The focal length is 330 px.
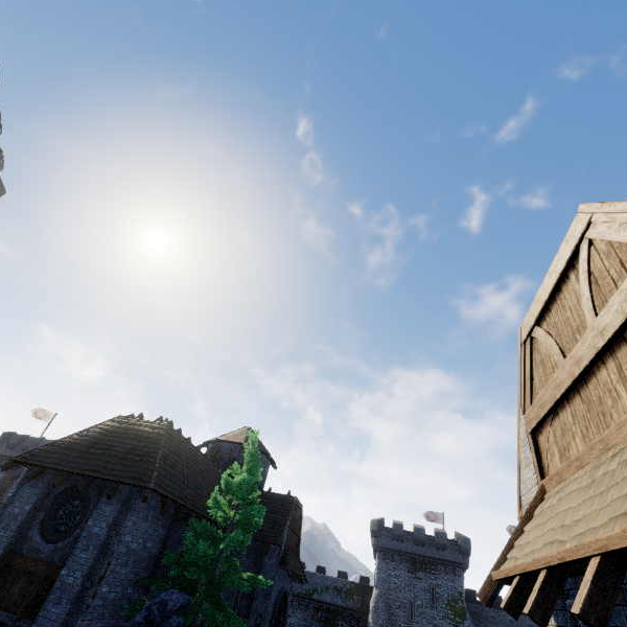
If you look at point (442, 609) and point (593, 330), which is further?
point (442, 609)

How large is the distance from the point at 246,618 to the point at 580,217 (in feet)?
83.6

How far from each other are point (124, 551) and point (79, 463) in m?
4.21

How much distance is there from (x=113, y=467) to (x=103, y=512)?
1674mm

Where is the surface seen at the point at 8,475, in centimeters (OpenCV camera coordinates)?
(-3973, 2116, 4391)

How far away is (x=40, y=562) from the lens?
12.4 meters

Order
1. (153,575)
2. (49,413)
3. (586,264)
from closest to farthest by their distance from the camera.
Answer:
(586,264) → (153,575) → (49,413)

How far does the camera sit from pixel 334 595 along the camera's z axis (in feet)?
136

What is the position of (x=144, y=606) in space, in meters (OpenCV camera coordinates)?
(-6.24, 10.83, 12.48)

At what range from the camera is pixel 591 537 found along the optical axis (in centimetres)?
320

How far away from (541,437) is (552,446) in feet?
1.42

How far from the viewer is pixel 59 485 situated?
13.7 m

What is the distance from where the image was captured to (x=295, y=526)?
24849 millimetres

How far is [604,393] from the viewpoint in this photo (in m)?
4.33

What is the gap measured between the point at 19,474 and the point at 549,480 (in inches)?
2372

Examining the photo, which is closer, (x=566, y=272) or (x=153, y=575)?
(x=566, y=272)

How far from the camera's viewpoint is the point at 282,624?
22.7 metres

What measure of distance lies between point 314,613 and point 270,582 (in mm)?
37701

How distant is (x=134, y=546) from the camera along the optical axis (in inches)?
516

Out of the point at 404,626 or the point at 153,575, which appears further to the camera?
the point at 404,626

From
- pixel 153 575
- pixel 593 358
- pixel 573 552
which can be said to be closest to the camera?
pixel 573 552

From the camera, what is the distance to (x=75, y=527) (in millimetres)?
13179

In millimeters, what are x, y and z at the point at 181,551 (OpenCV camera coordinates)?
(-6357, 11409, 16194)
